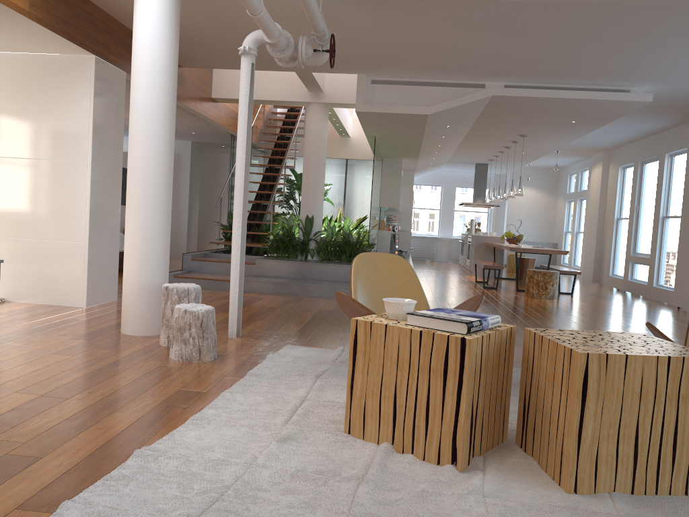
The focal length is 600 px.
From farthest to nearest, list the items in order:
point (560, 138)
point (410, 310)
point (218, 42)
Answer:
1. point (560, 138)
2. point (218, 42)
3. point (410, 310)

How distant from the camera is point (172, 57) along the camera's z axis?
4.36 meters

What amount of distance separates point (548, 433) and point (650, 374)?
44 centimetres

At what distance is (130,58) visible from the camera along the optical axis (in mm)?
5979

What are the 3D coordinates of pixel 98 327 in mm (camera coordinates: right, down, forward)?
(-1896, 532, 4600)

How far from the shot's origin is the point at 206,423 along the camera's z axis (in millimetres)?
2620

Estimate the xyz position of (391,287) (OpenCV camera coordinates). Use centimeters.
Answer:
(31, 19, 393)

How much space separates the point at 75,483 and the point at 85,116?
165 inches

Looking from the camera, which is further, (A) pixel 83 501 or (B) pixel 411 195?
(B) pixel 411 195

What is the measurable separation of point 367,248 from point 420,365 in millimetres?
6324

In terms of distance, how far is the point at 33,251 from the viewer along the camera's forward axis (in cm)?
549

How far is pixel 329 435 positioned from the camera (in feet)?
8.33

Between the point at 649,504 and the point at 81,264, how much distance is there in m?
4.90

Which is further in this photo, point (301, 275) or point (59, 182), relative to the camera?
point (301, 275)

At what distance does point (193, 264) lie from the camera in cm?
801

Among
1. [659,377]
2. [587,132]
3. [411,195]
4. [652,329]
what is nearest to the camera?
[659,377]

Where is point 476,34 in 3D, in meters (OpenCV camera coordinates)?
(1.20, -2.04, 5.45)

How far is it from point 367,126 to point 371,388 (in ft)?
20.5

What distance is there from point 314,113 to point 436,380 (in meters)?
6.60

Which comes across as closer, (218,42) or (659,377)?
(659,377)

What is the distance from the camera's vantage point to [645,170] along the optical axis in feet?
34.3

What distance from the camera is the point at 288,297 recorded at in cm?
708

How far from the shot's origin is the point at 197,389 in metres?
3.14
